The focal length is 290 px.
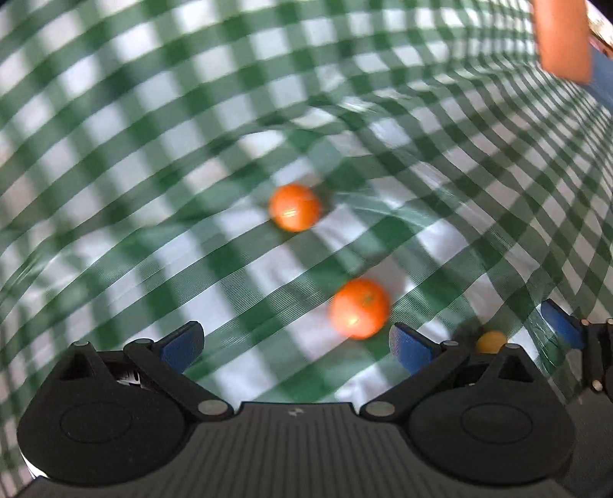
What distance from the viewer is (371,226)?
0.216 meters

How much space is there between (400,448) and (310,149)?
0.237 meters

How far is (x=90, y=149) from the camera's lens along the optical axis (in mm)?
209

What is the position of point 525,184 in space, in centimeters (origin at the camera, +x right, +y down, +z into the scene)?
(25.1, -7.9, 23.4)

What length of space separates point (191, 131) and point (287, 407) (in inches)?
10.67

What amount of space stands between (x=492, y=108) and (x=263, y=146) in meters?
0.323

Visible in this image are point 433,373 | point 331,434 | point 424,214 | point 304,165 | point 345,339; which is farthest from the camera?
point 304,165

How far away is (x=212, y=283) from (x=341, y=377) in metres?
0.117

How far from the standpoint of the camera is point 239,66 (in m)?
0.236

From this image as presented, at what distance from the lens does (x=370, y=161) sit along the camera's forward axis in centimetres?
22.9

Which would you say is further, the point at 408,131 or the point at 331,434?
the point at 408,131

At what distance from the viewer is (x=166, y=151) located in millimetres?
249

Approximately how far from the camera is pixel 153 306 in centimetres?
20.4

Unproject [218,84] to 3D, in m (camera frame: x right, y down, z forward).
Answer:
(-0.079, -0.169, 0.239)

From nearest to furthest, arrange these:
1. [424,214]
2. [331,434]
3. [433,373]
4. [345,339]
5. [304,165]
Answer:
[331,434] → [433,373] → [345,339] → [424,214] → [304,165]

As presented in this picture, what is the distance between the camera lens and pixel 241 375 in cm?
17.7

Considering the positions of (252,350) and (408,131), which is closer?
(252,350)

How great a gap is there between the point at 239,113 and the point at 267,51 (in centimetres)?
7.4

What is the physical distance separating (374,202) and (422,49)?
0.273 metres

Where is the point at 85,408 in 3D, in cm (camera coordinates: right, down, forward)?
(-5.2, 3.7, 4.7)

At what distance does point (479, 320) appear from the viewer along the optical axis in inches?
6.90

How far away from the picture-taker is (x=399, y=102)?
0.273m
